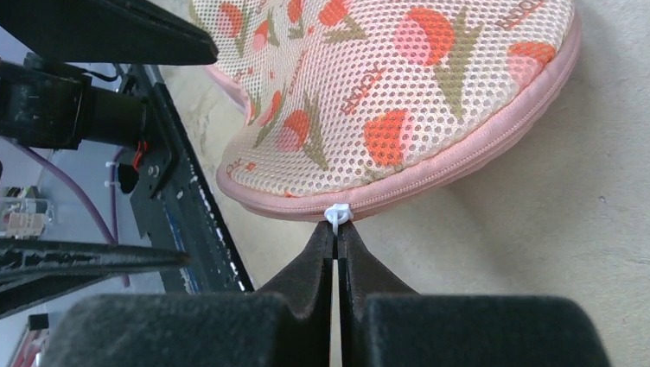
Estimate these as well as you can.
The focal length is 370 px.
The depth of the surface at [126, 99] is 17.3in.
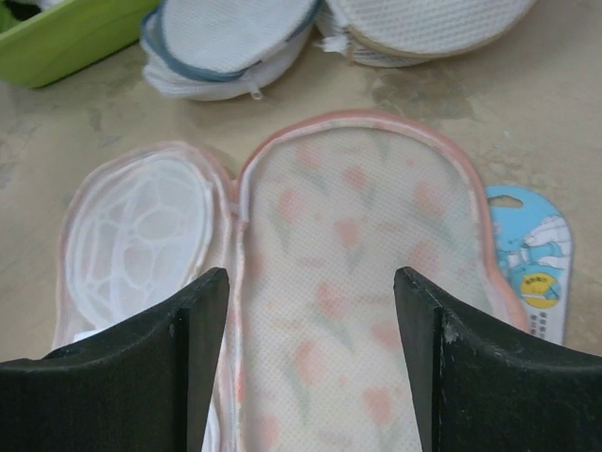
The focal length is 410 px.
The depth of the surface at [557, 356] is 2.7in.
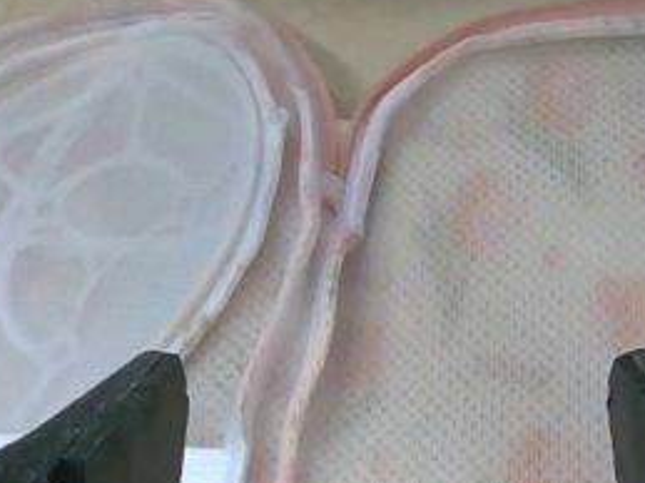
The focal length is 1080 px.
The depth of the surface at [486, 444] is 10.7in.
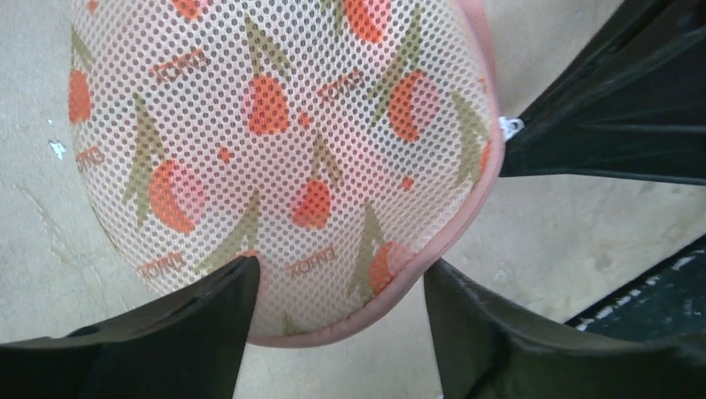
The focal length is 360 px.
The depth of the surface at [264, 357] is 7.7in.
